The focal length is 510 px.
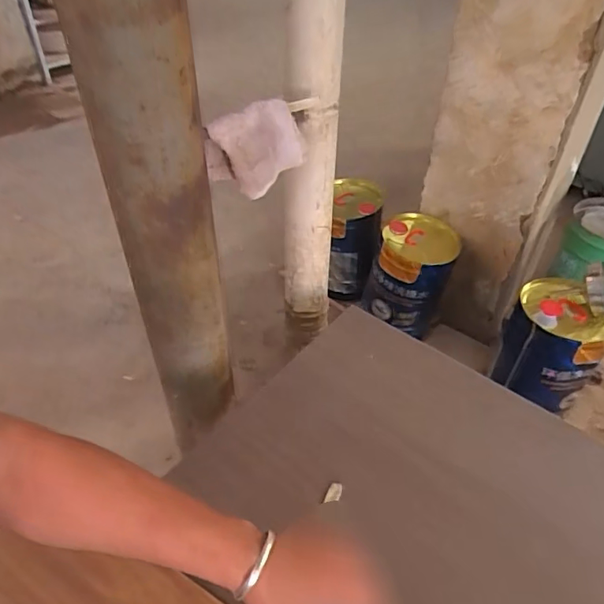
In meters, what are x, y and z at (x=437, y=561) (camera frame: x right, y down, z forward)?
(0.199, 0.381, 0.749)

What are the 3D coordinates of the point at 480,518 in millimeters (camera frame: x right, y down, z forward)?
(284, 344, 810)

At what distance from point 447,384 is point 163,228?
1.925 ft

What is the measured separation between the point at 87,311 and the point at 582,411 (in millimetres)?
1719

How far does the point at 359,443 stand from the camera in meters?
0.861

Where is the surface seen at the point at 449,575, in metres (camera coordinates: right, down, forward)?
(0.214, 0.395, 0.737)

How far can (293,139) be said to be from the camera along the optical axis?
2.948 ft

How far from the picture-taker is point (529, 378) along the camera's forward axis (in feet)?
4.658

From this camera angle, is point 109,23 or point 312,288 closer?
point 109,23

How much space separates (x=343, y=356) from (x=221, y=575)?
1.830 ft

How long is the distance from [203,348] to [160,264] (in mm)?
216

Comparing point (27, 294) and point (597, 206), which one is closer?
point (597, 206)

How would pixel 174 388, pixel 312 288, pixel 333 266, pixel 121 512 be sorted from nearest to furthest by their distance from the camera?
1. pixel 121 512
2. pixel 174 388
3. pixel 312 288
4. pixel 333 266

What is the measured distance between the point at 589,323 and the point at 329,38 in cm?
103.6

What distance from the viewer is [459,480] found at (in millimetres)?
844

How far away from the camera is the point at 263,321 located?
1.908 m

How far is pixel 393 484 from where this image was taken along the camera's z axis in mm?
820

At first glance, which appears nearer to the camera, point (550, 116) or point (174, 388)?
point (174, 388)

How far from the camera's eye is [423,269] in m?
1.598

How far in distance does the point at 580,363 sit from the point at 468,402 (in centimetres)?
59.9

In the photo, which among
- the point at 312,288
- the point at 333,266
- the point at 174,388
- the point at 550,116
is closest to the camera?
the point at 174,388

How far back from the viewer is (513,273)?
5.368ft

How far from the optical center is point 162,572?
2.282 ft
